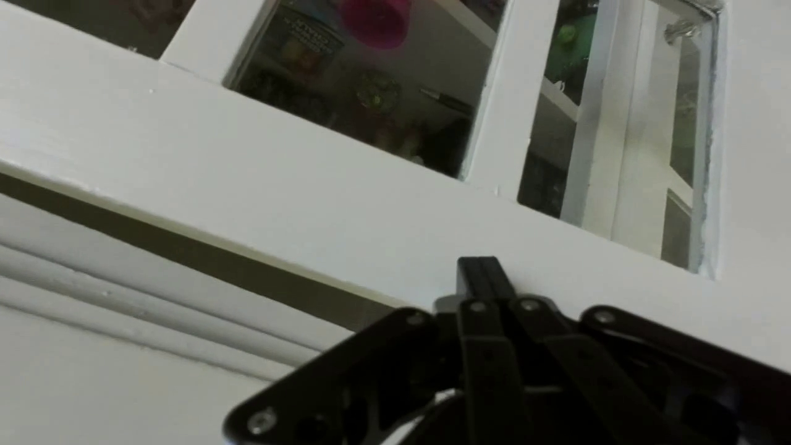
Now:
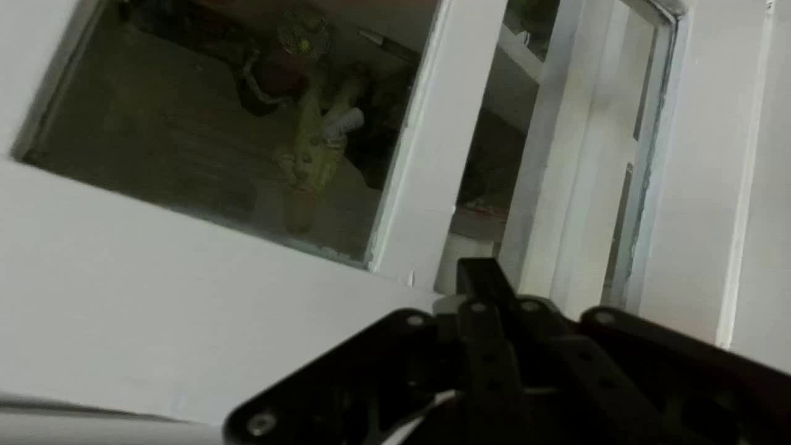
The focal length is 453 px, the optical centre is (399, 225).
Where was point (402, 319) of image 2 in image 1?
on the gripper
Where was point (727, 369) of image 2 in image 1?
on the gripper
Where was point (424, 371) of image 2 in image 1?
on the gripper
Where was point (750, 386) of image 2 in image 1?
on the gripper
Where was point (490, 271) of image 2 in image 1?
on the gripper
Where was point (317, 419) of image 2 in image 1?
on the gripper
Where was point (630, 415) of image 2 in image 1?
on the gripper
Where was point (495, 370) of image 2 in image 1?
on the gripper
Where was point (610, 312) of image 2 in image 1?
on the gripper
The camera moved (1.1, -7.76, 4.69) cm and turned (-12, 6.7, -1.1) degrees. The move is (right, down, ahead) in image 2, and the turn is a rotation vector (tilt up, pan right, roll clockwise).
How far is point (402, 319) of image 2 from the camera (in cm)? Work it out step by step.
Match in image 1: it moves with the camera, so can't triangulate
Estimated depth ≈ 11.8 cm
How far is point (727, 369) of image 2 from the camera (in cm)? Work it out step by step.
Match in image 1: it moves with the camera, so can't triangulate
Estimated depth ≈ 9.8 cm
